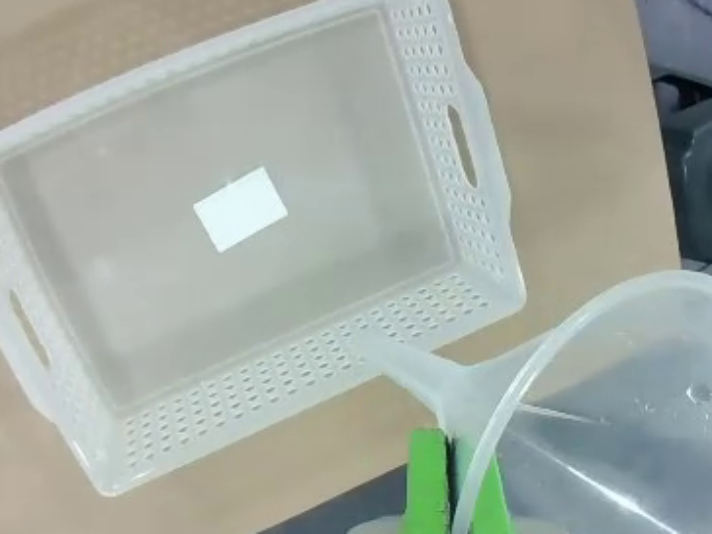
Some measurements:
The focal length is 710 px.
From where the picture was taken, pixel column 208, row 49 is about 34.1 centimeters away.
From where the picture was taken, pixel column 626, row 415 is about 16.4 centimeters away.
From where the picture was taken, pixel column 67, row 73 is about 38.9 centimeters away.
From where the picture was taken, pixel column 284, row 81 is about 42.6 centimeters away.
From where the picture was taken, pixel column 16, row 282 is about 37.4 centimeters away.
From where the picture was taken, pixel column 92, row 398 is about 43.5 centimeters away.
